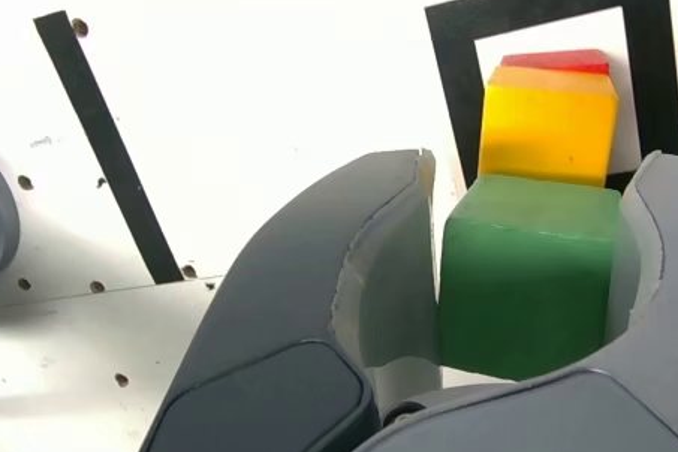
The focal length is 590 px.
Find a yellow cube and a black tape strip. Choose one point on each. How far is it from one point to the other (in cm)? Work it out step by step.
Yellow cube: at (548, 118), depth: about 16.7 cm
Black tape strip: at (53, 27), depth: about 28.4 cm
Difference in the image plane: about 22.7 cm
Depth difference = 28.4 - 16.7 = 11.7 cm
Total distance = sqrt(difference in the image plane^2 + depth difference^2) = sqrt(22.7^2 + 11.7^2) = 25.5 cm
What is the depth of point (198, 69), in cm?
27.9
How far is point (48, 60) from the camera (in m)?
0.291
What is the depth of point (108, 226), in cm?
32.3
